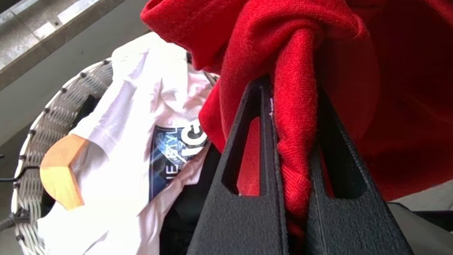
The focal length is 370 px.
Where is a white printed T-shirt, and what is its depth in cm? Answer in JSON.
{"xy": [135, 142], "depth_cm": 56.9}
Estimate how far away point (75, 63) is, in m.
0.817
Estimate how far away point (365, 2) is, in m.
0.117
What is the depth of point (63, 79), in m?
0.823
